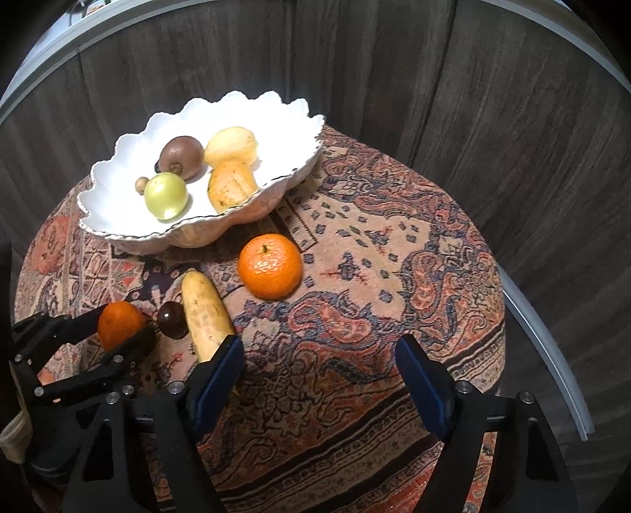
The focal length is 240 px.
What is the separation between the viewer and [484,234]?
0.275m

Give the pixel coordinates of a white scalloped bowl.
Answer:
[107, 185]

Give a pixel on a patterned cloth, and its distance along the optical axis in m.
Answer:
(394, 256), 0.207 m

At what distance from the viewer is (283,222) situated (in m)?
0.226

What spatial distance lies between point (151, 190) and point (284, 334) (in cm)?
18.5

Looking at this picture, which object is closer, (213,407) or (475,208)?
(213,407)

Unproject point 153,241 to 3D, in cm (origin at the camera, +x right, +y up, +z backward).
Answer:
(-12.0, 2.2, -14.6)

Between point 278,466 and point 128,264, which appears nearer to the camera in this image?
point 278,466

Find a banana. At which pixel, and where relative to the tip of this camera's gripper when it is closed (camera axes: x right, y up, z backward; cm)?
[205, 315], offset (-7.6, 0.7, -1.8)

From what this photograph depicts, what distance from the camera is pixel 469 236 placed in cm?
21.8

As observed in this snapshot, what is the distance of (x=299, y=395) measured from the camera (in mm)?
146

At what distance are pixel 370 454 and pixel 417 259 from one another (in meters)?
0.163

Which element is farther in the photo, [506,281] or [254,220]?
[506,281]

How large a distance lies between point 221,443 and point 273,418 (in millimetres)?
42

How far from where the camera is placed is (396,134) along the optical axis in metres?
0.313

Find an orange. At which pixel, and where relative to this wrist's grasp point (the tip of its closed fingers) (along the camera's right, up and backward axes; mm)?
(118, 321), offset (-145, 0, 1)

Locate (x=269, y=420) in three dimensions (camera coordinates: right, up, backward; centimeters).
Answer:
(-3.2, -9.7, -13.6)

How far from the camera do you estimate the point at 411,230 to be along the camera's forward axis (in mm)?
224

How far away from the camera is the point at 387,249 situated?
0.693ft

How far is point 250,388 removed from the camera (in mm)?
146

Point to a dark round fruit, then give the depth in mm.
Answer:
[172, 319], 150 mm

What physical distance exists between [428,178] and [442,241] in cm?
14.8
